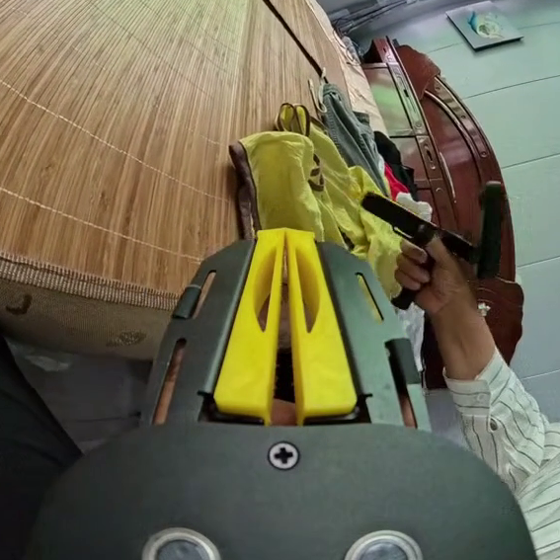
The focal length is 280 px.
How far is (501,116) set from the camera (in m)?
1.306

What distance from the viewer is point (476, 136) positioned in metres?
1.357

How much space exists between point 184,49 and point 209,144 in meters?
0.144

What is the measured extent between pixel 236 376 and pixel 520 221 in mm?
1882

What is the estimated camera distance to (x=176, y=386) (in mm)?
68

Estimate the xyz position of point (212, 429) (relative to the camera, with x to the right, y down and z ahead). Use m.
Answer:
(-0.014, 0.032, 0.056)

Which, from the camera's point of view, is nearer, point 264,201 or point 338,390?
point 338,390

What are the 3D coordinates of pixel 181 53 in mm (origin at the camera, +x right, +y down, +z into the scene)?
(-127, -277, 262)

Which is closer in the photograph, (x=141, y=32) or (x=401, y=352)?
(x=401, y=352)

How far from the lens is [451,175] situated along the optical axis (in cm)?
140.6

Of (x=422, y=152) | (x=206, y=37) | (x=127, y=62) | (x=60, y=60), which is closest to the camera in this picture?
(x=60, y=60)

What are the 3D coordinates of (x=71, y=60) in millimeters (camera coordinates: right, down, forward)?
(-181, -177, 148)

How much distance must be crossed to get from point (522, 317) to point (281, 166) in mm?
1668

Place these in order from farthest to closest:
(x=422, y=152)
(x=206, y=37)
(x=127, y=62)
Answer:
1. (x=422, y=152)
2. (x=206, y=37)
3. (x=127, y=62)

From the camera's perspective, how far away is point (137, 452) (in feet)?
0.164

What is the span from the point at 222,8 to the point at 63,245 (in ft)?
1.652

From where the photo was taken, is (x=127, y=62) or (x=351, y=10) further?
(x=351, y=10)

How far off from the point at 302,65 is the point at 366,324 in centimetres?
85.3

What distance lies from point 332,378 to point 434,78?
7.726 feet

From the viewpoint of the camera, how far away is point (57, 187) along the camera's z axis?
6.03 inches

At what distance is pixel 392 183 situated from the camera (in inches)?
35.57

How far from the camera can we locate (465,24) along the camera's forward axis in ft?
4.454

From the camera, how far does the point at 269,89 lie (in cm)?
45.3
